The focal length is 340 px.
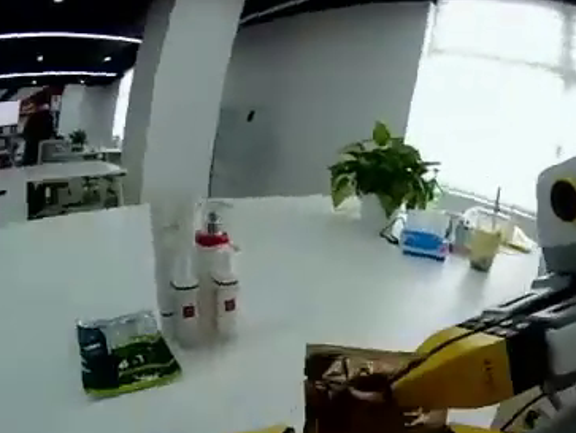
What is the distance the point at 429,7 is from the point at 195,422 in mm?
3065

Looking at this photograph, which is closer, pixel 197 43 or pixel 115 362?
pixel 115 362

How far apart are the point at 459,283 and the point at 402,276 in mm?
161

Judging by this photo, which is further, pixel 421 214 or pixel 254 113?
pixel 254 113

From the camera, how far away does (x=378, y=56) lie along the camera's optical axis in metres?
2.590

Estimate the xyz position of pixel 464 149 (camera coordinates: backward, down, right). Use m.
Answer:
(-2.210, -0.539, 1.264)

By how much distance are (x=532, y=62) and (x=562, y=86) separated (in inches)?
11.30

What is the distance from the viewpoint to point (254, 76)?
3469 millimetres

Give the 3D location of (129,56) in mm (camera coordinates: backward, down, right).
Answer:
(-4884, -2827, -2862)

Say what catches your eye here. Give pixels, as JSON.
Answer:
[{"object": "worktop", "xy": [15, 349]}]

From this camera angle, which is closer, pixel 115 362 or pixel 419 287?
pixel 115 362

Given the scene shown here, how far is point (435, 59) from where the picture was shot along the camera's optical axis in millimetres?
2310

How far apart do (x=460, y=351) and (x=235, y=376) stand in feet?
0.939

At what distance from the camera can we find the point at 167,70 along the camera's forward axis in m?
2.464

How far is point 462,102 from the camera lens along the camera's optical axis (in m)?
2.195

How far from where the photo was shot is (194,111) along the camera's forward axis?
9.065 feet

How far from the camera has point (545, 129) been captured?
1794 millimetres

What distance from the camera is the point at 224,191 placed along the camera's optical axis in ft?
12.330
